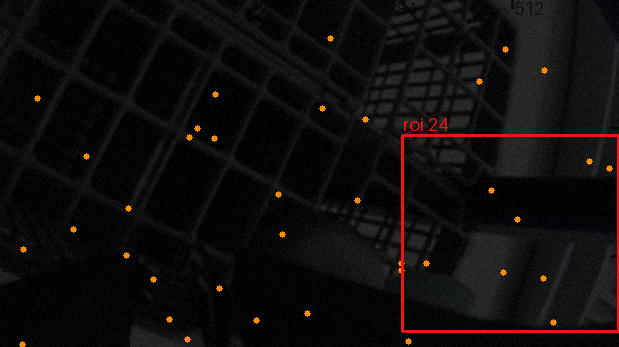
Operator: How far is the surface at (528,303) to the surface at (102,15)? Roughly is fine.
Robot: 39 centimetres.
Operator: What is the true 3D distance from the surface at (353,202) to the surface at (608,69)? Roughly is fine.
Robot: 36 centimetres.
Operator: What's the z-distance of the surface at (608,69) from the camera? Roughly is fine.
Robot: 40 centimetres.
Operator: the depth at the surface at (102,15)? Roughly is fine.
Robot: 11 centimetres.
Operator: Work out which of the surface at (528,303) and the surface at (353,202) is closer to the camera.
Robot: The surface at (353,202).
